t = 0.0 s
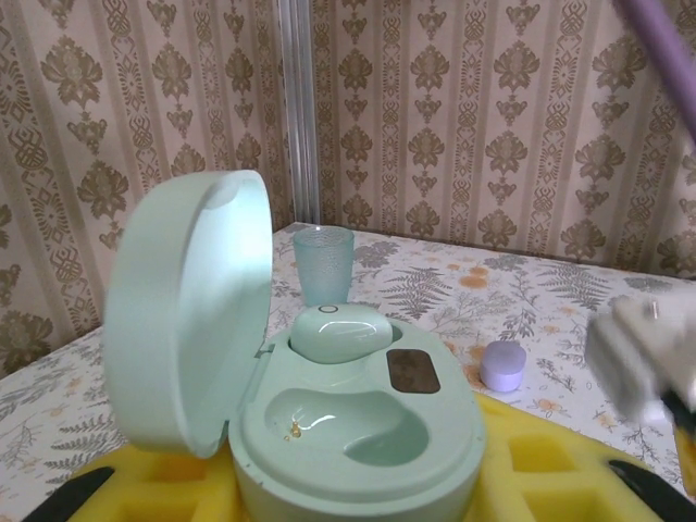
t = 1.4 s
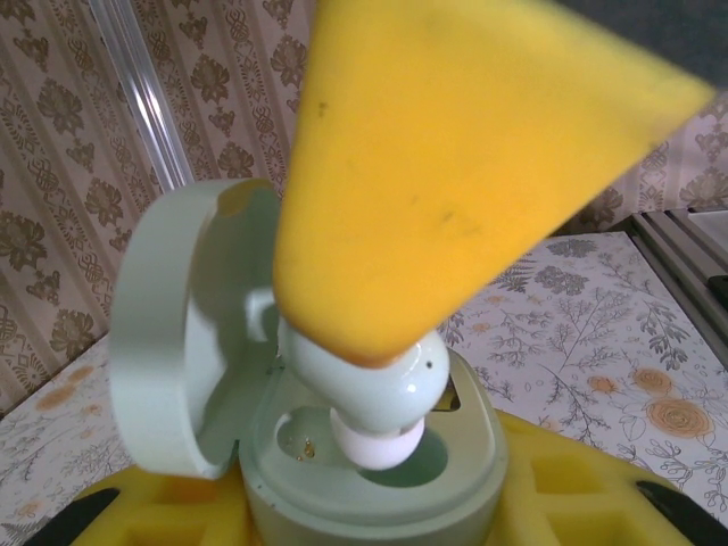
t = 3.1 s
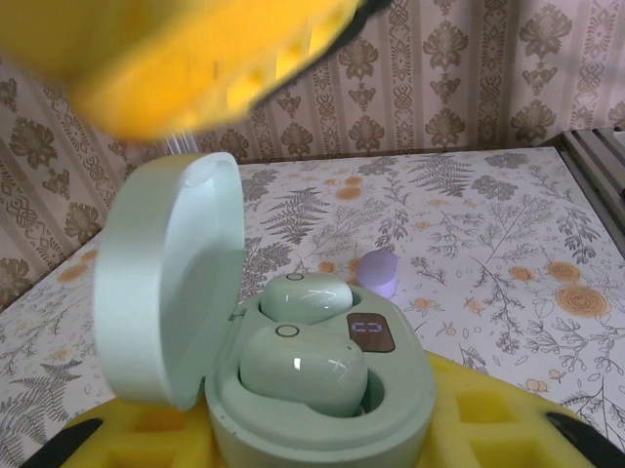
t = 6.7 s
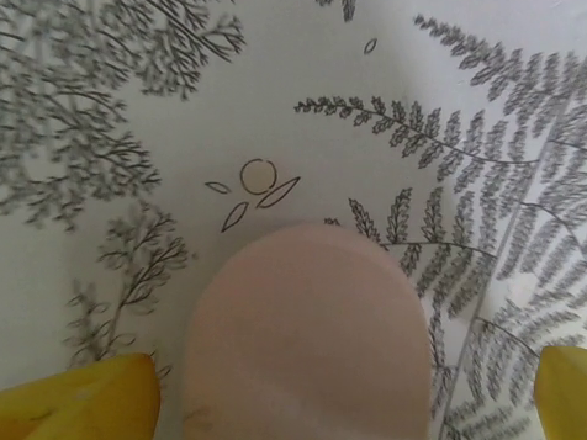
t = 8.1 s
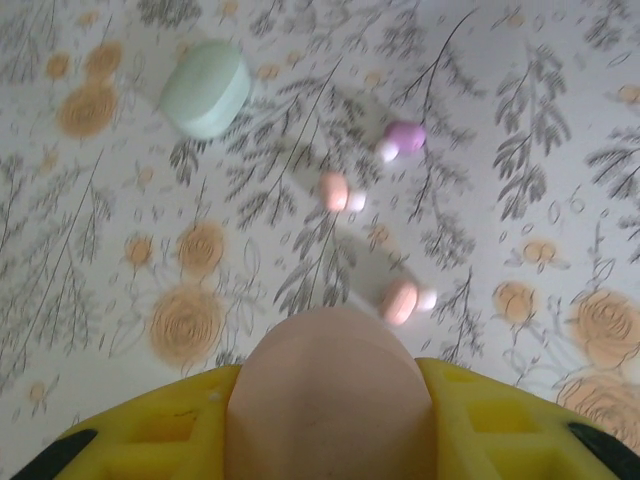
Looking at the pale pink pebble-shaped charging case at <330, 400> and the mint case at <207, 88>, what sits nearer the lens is the pale pink pebble-shaped charging case.
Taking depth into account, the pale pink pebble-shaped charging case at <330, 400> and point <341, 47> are two hundred twenty-nine millimetres apart.
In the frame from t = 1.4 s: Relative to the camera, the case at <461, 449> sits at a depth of sixty millimetres.
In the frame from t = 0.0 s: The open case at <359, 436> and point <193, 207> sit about forty-one millimetres from each other.
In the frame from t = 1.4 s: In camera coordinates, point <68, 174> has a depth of five hundred ninety-nine millimetres.
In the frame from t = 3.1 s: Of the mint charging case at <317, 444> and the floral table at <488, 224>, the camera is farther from the floral table.
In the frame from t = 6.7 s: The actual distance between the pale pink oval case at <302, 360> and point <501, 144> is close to fifty-six millimetres.
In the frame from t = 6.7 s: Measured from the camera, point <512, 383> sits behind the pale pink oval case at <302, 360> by twenty-five millimetres.
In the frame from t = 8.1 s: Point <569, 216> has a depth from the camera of one hundred eighty-four millimetres.
